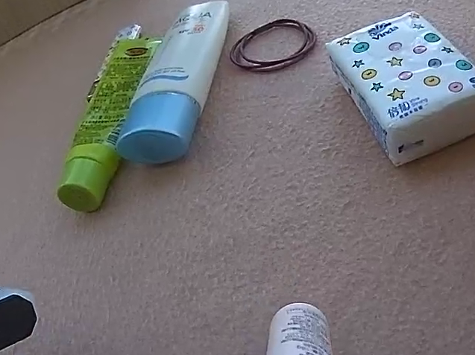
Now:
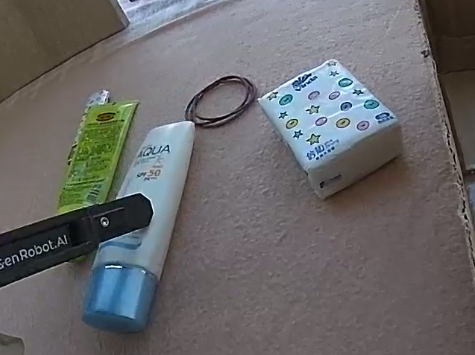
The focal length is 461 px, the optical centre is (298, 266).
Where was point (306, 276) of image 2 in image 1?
[375, 255]
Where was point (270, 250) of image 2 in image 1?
[330, 219]
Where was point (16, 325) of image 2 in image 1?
[9, 276]
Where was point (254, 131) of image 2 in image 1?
[314, 81]
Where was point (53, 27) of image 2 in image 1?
out of view
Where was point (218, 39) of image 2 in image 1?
out of view
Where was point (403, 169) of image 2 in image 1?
out of view
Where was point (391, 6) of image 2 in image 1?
out of view
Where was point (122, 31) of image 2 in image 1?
out of view
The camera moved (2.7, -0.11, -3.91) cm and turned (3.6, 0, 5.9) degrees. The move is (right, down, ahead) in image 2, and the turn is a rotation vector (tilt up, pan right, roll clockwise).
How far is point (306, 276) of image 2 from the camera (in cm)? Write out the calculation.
In image 1: (375, 255)
Lens distortion: small
Corrected for the turn = (375, 255) rotated by (-3.6, 0, -5.9) degrees = (375, 276)
Shift in x = 375 − 306 = 69 px
Pixels from centre = 375 − 298 = 77 px
Depth = (focal length × move right − pixels from centre × move ahead) / shift = (461 × 2.7 − 77 × (-3.91)) / 69 = (1244.7 − (-301.07)) / 69 = 1545.77 / 69 = 22.4 cm
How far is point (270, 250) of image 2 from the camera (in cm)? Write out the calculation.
In image 1: (330, 219)
Lens distortion: small
Corrected for the turn = (330, 219) rotated by (-3.6, 0, -5.9) degrees = (326, 245)
Shift in x = 326 − 270 = 56 px
Pixels from centre = 326 − 298 = 28 px
Depth = (focal length × move right − pixels from centre × move ahead) / shift = (461 × 2.7 − 28 × (-3.91)) / 56 = (1244.7 − (-109.48)) / 56 = 1354.18 / 56 = 24.2 cm
